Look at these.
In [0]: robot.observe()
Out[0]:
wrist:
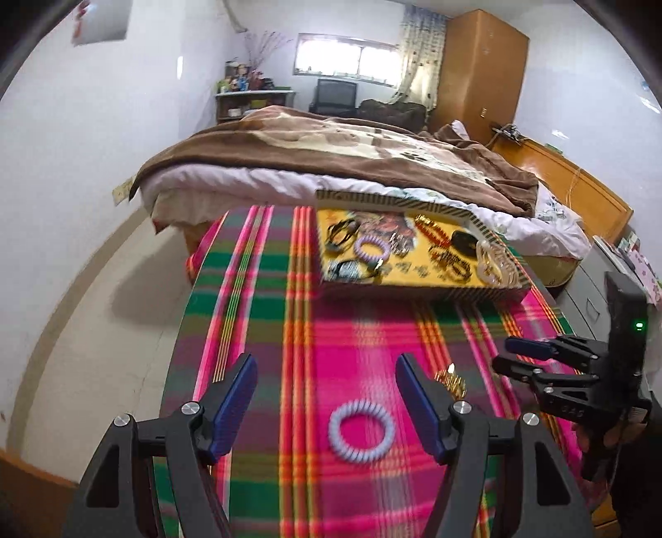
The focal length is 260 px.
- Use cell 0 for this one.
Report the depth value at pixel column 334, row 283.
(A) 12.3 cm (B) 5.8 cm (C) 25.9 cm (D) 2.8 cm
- (C) 25.9 cm
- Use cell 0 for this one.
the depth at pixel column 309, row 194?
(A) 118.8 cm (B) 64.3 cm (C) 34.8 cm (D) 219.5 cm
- (B) 64.3 cm
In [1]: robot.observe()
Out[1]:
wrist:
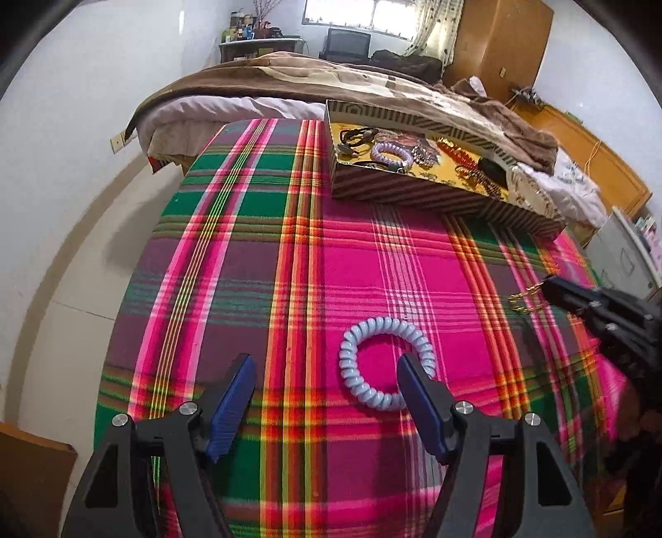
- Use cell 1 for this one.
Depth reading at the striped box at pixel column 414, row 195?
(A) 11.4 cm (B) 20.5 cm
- (B) 20.5 cm
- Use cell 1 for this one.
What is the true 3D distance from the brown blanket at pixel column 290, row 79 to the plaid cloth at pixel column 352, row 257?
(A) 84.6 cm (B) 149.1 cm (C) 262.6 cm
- (A) 84.6 cm
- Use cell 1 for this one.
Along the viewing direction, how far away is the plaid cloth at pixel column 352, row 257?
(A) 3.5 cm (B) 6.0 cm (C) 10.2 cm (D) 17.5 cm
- (D) 17.5 cm
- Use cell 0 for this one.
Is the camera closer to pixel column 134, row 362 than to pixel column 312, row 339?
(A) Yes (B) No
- (B) No
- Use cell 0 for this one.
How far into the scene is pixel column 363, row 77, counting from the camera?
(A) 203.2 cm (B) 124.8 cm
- (A) 203.2 cm
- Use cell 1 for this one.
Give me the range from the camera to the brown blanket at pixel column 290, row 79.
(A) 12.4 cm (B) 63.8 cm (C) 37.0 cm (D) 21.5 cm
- (B) 63.8 cm
